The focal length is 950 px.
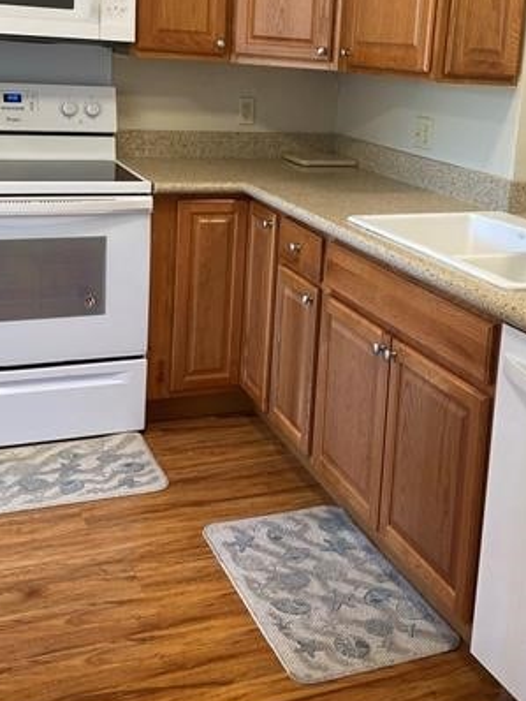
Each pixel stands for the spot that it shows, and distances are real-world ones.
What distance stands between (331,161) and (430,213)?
0.91 m

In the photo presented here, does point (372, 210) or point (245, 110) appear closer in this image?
point (372, 210)

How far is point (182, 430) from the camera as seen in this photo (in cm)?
336

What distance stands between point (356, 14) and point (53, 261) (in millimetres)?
1222

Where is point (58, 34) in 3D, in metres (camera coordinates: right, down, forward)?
(-0.66, -1.01, 3.00)

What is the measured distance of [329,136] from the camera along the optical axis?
3754 mm

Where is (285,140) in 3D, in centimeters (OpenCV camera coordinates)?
(9, -83, 369)

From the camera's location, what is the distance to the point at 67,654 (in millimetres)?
2197

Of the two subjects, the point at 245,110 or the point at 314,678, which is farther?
the point at 245,110

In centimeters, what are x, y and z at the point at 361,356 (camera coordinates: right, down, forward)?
(26, 1, 244)

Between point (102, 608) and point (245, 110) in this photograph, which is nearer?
point (102, 608)

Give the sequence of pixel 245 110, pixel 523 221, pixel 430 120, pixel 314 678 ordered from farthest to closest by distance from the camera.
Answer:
pixel 245 110
pixel 430 120
pixel 523 221
pixel 314 678

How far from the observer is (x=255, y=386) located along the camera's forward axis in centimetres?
321

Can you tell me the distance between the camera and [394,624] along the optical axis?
232cm

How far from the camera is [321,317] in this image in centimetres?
268

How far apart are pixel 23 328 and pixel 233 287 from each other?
696 mm

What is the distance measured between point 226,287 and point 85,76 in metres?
0.92

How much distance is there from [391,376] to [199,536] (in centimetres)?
76

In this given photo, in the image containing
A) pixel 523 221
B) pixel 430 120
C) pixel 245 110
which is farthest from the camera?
pixel 245 110

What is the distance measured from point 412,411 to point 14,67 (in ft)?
6.40

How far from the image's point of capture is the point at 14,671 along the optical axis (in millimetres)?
2137

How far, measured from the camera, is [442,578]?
84.5 inches

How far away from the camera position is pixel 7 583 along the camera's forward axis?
245cm
